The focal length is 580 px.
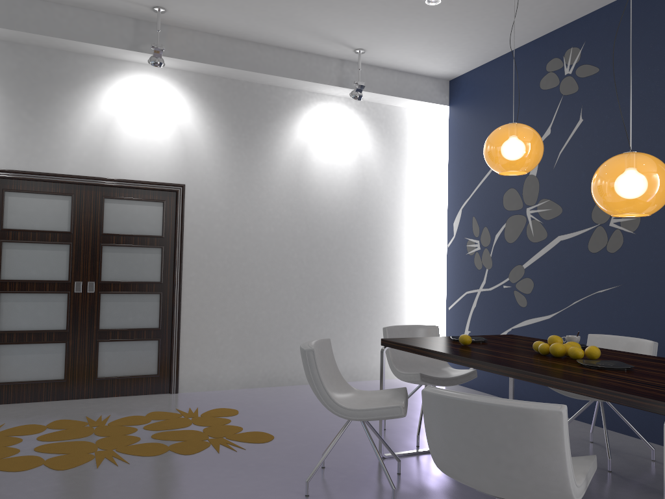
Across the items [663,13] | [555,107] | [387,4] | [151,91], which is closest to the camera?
[663,13]

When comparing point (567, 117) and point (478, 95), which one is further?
point (478, 95)

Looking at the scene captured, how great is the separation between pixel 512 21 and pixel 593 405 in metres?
3.41

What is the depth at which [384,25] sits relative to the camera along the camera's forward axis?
5295 millimetres

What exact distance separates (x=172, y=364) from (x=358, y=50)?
3658 millimetres

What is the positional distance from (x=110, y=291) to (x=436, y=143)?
408 centimetres

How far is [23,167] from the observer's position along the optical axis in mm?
5137

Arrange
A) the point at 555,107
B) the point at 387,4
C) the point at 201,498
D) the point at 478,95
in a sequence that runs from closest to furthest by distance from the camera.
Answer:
the point at 201,498 → the point at 387,4 → the point at 555,107 → the point at 478,95

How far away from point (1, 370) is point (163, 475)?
8.36ft

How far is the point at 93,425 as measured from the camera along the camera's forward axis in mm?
4408

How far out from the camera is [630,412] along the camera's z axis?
14.7ft

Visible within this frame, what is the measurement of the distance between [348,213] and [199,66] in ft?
7.23

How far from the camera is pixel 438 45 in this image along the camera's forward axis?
575 centimetres

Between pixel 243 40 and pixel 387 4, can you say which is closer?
pixel 387 4

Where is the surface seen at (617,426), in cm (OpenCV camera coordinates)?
(226, 140, 457)

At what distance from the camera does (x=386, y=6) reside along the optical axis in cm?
492

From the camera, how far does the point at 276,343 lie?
6094mm

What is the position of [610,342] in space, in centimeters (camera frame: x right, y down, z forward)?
(202, 68, 420)

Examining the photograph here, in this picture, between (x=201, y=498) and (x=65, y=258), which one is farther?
(x=65, y=258)

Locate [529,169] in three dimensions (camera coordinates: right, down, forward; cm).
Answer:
(120, -49, 350)

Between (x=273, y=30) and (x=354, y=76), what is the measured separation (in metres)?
1.13

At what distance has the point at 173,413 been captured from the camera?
4843 mm

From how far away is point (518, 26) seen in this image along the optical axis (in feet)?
17.3
